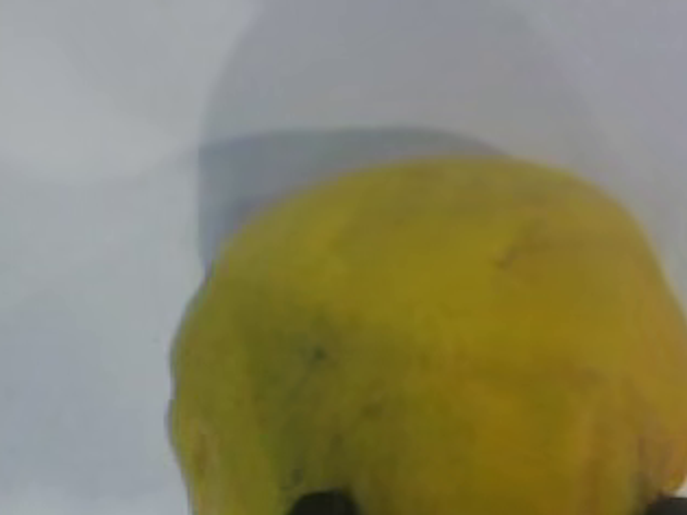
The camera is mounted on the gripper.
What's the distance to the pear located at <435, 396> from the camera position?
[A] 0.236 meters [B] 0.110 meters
B
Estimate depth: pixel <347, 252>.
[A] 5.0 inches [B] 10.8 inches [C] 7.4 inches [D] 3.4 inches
A
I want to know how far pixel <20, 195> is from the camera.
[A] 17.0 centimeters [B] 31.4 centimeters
A
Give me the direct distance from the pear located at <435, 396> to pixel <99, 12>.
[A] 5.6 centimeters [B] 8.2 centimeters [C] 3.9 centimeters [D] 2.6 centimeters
B
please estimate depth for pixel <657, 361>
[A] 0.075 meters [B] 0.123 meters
B
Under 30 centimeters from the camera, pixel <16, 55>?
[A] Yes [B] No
A
